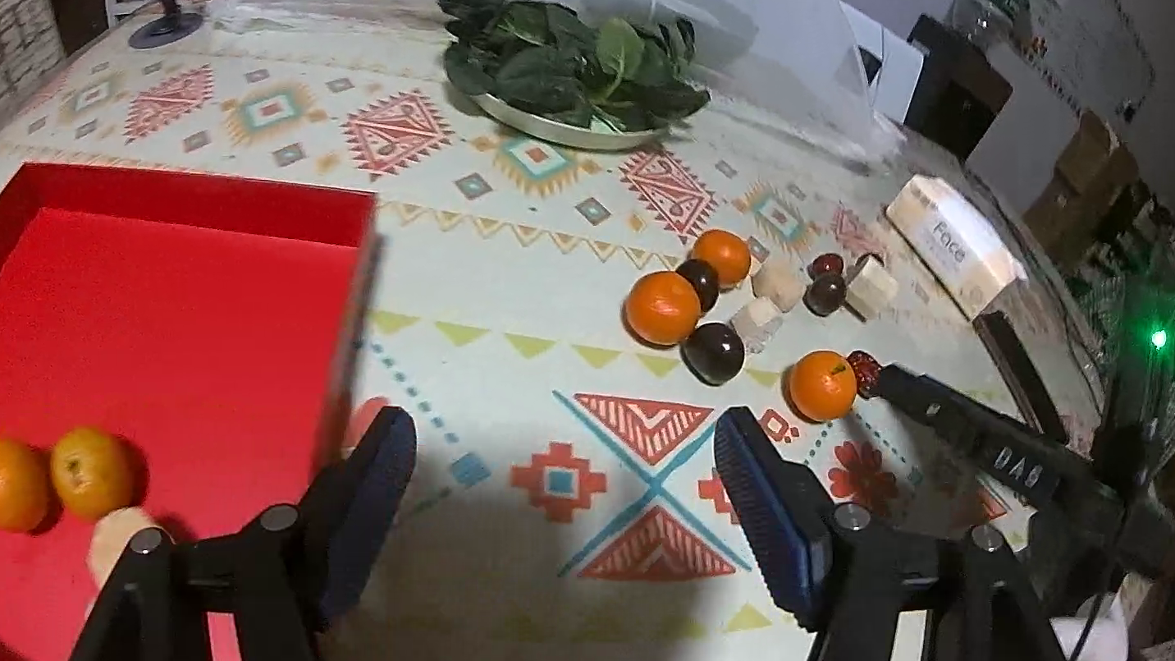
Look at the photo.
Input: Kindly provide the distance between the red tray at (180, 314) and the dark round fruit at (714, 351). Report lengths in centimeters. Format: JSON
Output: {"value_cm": 23.8}
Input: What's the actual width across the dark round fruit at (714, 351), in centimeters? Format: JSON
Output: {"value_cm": 2.7}
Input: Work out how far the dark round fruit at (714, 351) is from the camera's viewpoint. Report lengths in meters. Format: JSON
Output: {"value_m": 0.218}
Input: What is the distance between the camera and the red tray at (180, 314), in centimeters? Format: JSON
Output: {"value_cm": 17.1}
